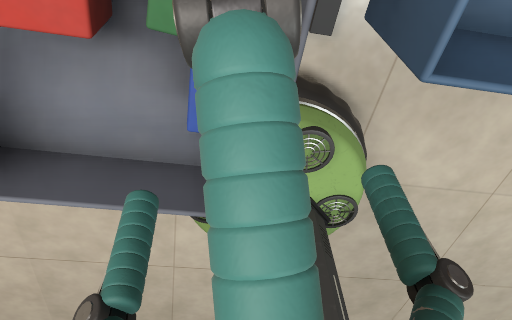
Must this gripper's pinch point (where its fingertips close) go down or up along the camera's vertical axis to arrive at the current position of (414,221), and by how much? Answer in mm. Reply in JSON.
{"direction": "down", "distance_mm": 32}

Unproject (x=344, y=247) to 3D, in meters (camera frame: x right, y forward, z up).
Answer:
(0.384, 1.541, -0.380)

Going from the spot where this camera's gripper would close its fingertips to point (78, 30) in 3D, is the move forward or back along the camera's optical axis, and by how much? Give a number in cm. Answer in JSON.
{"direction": "forward", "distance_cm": 2.6}

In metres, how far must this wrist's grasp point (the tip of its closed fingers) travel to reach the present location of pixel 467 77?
0.088

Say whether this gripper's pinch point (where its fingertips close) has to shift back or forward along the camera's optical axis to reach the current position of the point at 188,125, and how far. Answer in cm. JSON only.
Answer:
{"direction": "forward", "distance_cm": 6.0}

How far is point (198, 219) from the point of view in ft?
3.378

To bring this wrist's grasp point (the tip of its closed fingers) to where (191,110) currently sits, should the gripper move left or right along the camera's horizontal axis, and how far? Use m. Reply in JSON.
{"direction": "left", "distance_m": 0.033}

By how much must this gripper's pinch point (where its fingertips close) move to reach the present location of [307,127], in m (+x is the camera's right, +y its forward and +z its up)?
(0.126, 0.727, 0.069)

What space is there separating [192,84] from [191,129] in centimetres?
2.7

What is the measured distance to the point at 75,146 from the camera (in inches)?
9.49

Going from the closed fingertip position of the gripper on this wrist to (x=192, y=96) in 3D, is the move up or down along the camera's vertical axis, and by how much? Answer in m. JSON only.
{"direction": "up", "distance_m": 0.023}

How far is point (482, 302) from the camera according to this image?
188.8 centimetres

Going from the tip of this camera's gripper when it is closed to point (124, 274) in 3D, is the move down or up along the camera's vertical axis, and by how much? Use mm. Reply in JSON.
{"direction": "down", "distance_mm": 49}

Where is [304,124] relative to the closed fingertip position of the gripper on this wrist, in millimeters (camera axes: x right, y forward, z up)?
(118, 728, 76)

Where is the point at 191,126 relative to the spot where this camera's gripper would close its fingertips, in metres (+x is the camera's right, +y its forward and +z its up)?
(-0.034, 0.060, 0.008)

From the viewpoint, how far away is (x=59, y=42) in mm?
197

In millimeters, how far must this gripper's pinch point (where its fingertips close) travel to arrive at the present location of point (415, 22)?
81

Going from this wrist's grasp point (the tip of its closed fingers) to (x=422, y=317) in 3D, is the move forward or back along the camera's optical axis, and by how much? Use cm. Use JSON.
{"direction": "back", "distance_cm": 3.1}
